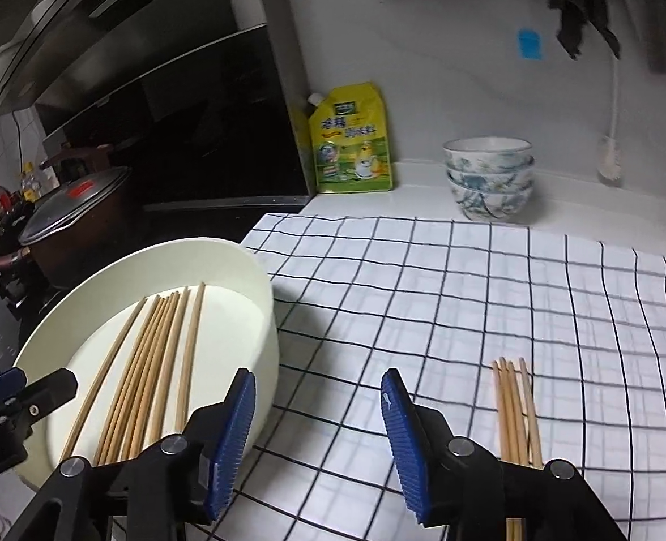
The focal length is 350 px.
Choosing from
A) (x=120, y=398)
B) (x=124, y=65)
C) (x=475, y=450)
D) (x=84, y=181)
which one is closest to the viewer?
(x=475, y=450)

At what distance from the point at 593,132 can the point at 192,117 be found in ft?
2.127

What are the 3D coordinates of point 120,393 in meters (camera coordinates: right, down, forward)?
(-0.191, 0.107, 0.257)

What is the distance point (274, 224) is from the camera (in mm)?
480

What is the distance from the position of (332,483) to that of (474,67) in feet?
1.702

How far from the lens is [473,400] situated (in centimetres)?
23.5

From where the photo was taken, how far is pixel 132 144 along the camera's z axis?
24.53 inches

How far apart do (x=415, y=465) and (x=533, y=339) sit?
0.819 ft

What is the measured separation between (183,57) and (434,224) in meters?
0.479

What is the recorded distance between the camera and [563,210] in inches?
16.93

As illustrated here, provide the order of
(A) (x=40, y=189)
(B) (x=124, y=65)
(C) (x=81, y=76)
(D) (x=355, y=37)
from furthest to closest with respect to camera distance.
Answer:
(A) (x=40, y=189)
(C) (x=81, y=76)
(B) (x=124, y=65)
(D) (x=355, y=37)

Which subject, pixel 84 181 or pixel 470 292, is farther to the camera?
pixel 84 181

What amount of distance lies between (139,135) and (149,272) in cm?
41.9

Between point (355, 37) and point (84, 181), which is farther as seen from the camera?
point (355, 37)

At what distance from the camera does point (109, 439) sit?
0.708 ft

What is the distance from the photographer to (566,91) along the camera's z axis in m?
0.361

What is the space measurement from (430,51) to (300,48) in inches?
8.08

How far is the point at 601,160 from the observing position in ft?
1.264

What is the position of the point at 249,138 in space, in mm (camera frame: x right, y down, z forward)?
(-133, -218, 529)

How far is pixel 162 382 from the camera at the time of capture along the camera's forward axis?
0.260 m

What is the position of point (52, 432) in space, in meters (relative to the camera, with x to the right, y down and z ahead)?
(-0.271, 0.150, 0.227)

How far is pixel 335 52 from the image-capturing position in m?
0.469

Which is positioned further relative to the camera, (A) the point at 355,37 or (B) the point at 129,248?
(A) the point at 355,37
